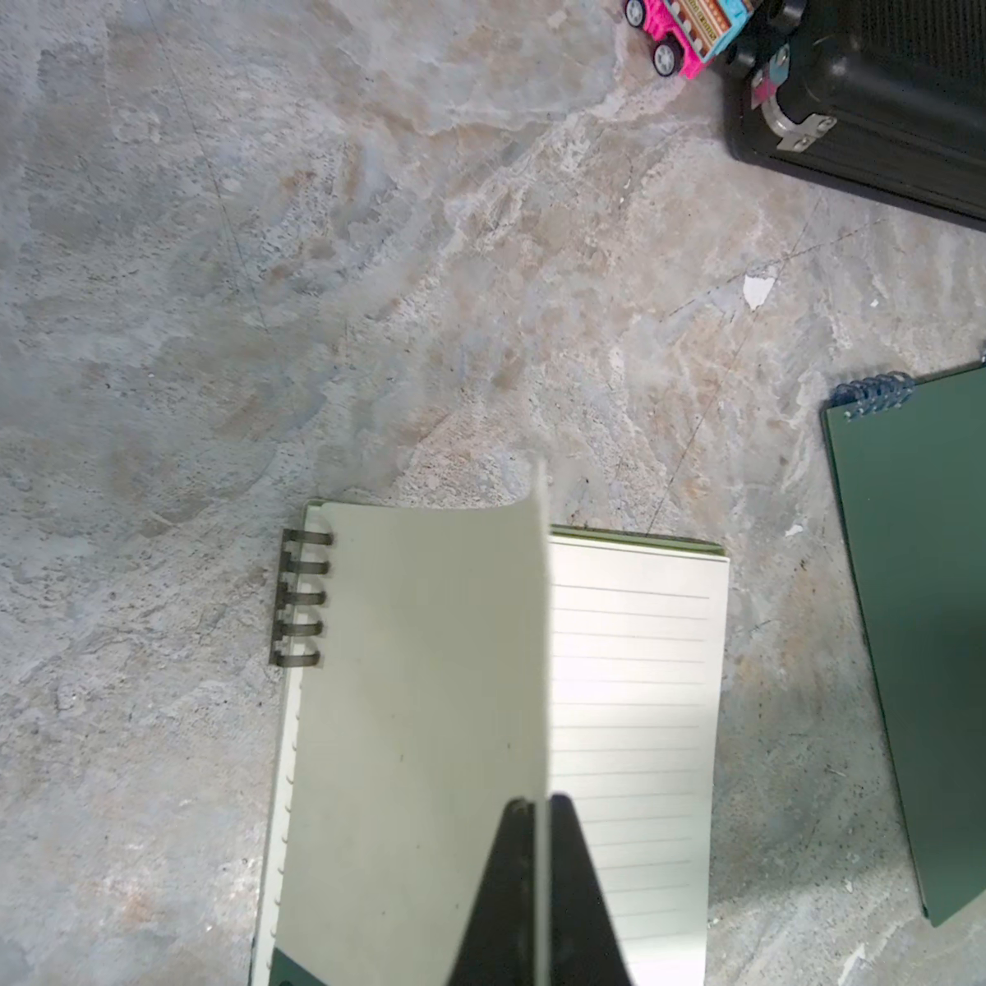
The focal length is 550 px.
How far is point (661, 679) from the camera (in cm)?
24.6
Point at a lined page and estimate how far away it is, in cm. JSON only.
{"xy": [638, 614], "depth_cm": 24.3}
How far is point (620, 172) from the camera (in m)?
0.250
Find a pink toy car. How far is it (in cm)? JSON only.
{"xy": [693, 46], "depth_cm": 23.9}
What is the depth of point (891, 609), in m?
0.294
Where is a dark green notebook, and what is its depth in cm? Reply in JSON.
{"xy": [939, 463], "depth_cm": 30.9}
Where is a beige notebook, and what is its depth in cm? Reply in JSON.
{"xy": [594, 707], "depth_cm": 23.5}
